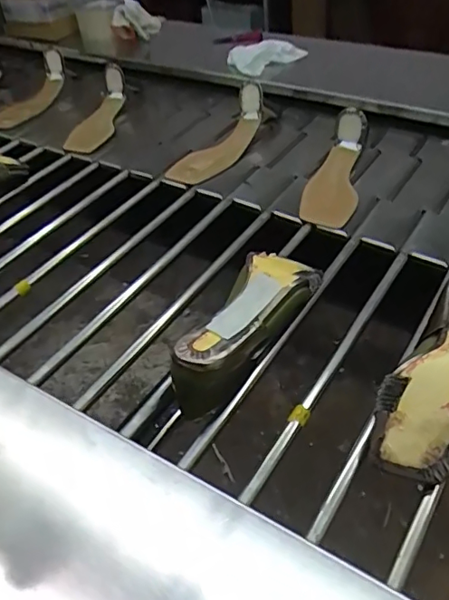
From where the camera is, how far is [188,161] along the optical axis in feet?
2.733

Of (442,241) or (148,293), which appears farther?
(148,293)

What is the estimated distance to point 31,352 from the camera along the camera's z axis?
811 millimetres

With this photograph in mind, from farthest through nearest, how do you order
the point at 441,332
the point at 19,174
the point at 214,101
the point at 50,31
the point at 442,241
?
the point at 50,31, the point at 214,101, the point at 19,174, the point at 442,241, the point at 441,332

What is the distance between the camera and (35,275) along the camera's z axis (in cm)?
68.0

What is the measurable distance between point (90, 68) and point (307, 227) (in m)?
0.647

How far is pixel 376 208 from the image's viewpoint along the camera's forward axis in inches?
28.62

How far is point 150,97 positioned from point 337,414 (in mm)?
696

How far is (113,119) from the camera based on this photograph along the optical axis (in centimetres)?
95.6

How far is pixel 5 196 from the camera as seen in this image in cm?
80.2

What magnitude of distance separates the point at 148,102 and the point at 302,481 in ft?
2.339

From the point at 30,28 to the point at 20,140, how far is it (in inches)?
14.60

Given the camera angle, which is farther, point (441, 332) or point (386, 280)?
point (386, 280)

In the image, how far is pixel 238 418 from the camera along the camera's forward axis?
698mm

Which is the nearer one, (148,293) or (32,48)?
(148,293)

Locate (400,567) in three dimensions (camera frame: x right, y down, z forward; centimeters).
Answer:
(13.4, 20.4, 40.1)

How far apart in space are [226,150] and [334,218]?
0.238 meters

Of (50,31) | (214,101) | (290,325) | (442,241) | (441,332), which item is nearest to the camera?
(441,332)

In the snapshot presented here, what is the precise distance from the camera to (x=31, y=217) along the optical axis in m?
0.780

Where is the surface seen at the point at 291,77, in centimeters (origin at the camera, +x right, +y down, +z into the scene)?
(12.3, -40.6, 99.4)

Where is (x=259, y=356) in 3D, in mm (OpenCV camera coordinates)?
(36, 58, 544)

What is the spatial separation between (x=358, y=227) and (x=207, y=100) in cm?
45.3

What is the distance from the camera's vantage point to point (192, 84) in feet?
3.354
